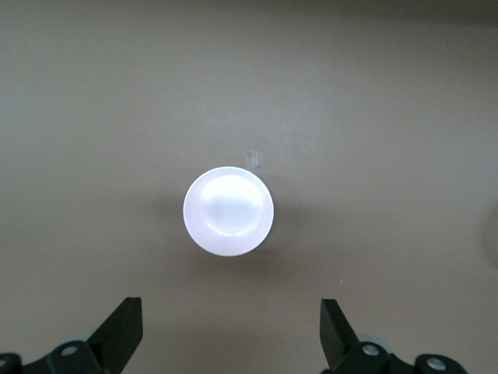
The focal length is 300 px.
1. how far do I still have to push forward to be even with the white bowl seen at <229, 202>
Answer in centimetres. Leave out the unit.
28.2
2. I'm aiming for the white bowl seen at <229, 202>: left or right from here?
left
